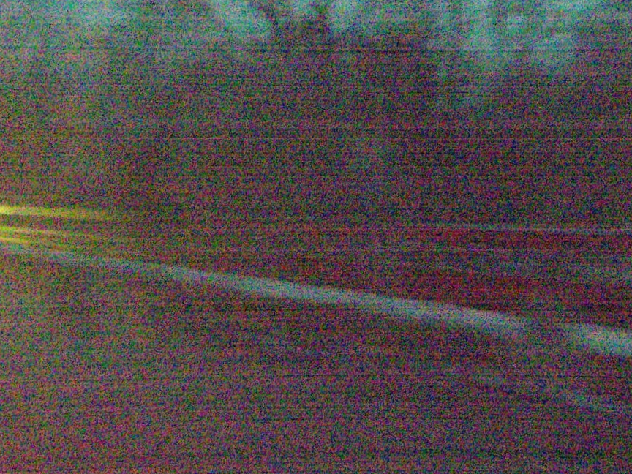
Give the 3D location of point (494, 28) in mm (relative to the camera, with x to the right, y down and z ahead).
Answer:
(11936, -13447, 46671)

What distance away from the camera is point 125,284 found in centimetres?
1165

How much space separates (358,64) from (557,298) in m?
26.4

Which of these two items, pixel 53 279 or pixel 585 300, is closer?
pixel 53 279

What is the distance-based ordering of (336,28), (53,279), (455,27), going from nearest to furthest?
(53,279) → (336,28) → (455,27)

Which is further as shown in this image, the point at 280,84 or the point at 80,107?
the point at 80,107

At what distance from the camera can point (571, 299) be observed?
59.3 feet

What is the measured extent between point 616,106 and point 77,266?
58.0ft

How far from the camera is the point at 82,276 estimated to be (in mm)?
12504

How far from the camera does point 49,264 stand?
1500cm

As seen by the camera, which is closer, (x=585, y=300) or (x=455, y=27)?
(x=585, y=300)

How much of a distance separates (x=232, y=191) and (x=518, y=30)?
83.4 ft

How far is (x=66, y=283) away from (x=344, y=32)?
36156 mm

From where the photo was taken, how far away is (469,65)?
4287 centimetres

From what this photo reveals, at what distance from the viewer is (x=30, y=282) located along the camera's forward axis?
12260 mm

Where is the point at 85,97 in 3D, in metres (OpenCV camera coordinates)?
(-14.63, -8.86, 49.29)

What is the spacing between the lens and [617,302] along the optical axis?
60.4 ft

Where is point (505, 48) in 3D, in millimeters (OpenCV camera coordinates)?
(12909, -12454, 47751)

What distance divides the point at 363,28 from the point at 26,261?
100 feet

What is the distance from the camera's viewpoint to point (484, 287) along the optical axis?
2325 cm

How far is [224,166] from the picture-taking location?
3547 centimetres

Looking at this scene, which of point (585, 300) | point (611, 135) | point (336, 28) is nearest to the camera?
point (585, 300)

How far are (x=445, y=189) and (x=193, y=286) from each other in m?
35.8
